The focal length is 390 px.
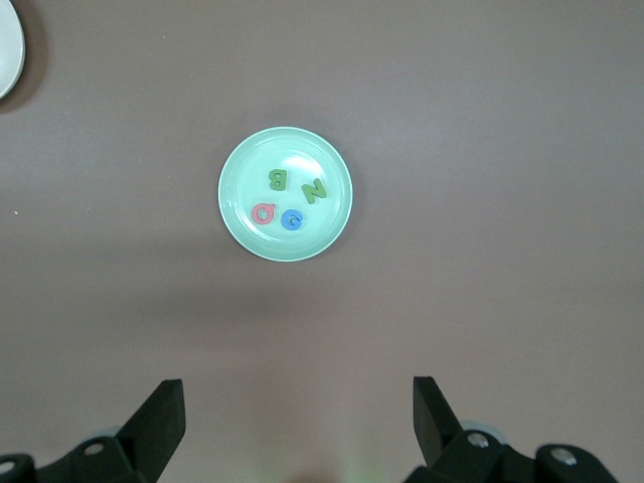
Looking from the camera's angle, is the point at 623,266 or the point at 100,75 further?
the point at 623,266

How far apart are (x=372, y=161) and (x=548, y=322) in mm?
393

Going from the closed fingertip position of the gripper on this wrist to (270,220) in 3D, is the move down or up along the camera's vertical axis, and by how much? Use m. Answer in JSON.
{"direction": "up", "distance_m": 0.094}

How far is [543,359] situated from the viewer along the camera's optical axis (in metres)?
0.646

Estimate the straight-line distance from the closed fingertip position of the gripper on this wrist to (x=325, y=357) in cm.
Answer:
49.5

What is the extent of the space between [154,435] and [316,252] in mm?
471

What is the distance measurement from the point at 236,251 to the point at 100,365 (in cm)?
30.3

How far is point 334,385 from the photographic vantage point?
64.9cm

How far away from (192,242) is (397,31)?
442 millimetres

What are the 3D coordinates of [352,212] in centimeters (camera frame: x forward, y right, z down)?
(60.5, 4.4, -4.7)

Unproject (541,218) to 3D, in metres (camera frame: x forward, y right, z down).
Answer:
(0.610, 0.343, -0.038)

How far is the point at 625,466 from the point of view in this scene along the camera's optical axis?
0.677 m

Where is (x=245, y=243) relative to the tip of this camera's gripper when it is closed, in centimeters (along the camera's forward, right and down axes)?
(42.4, -10.9, -6.0)

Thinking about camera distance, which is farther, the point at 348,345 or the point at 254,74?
the point at 348,345

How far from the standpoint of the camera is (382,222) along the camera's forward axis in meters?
0.608

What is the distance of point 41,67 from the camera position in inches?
22.32

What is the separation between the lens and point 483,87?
578 mm

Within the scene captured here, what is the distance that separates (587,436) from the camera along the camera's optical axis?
668 mm

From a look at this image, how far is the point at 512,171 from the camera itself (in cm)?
59.8

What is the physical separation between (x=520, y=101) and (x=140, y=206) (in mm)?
602

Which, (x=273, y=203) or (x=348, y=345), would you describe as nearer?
(x=273, y=203)

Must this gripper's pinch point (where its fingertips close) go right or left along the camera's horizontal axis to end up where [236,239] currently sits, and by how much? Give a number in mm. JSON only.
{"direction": "left", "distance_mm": 120}

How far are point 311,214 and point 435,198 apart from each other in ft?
0.634

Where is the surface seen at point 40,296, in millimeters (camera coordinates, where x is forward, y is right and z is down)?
(620, -456, 86)

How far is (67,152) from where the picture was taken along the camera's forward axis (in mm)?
586
